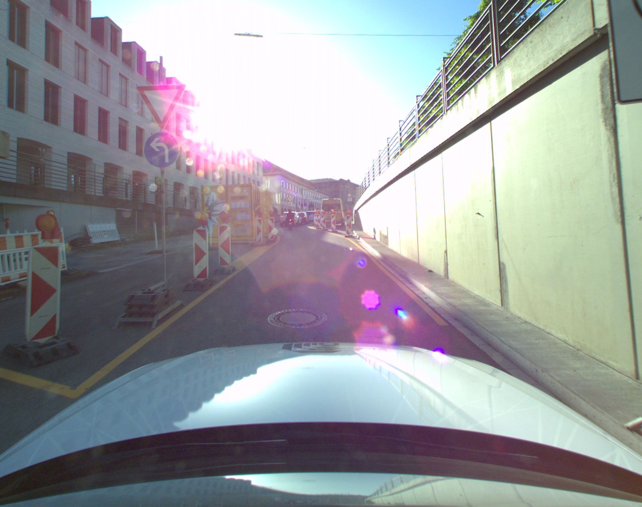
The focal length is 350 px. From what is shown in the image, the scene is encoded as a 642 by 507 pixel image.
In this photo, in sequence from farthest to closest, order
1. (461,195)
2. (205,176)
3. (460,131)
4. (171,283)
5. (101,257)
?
(205,176), (101,257), (171,283), (461,195), (460,131)

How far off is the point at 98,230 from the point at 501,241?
17842 millimetres

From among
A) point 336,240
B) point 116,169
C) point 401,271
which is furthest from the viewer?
point 116,169

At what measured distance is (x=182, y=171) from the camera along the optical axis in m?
37.6

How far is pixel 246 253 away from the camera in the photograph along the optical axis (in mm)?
12586

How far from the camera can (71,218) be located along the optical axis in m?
15.1

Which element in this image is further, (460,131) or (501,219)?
(460,131)

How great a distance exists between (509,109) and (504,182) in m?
0.93

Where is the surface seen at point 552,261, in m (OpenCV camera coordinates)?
(2.47, 0.06, 3.90)

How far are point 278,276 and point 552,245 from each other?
5.68 metres

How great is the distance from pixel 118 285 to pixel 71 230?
10493mm

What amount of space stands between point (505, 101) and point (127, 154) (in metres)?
30.7

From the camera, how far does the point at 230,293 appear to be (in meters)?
6.64

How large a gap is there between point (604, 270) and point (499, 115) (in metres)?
2.48

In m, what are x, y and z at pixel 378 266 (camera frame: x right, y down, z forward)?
(1.52, 0.31, 9.61)

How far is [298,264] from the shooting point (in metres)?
10.00

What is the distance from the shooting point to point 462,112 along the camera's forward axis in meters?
5.51

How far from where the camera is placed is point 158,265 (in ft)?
32.9

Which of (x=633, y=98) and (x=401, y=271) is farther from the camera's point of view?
(x=401, y=271)

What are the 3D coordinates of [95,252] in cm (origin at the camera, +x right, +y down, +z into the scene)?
(-969, -4, 1469)

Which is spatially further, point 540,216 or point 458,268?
point 458,268

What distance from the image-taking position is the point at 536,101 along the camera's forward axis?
3.92 m

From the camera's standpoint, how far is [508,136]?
4476mm
